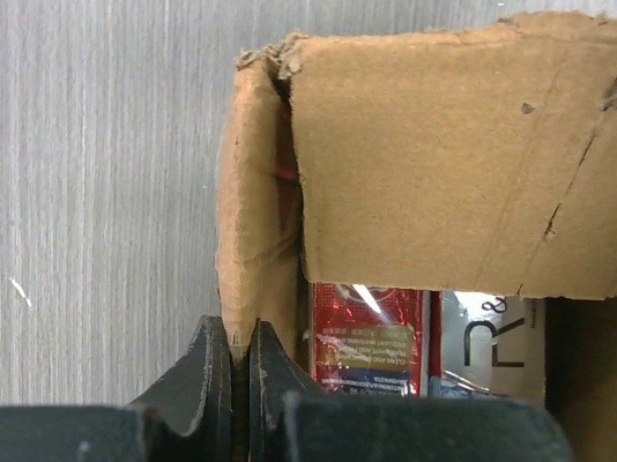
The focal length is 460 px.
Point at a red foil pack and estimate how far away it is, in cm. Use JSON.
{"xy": [369, 332], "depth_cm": 22.9}
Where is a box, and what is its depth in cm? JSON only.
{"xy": [456, 153], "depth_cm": 11.1}
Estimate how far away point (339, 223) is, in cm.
13.2
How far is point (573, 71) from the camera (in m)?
0.10
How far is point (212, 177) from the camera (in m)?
0.28
